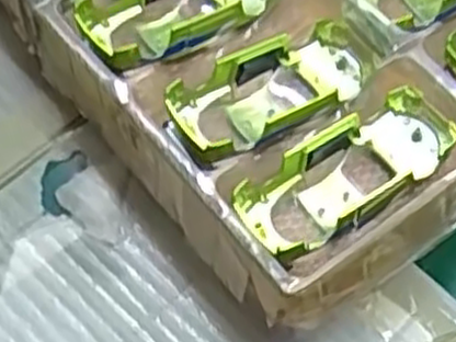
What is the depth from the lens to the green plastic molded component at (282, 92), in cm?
50.3
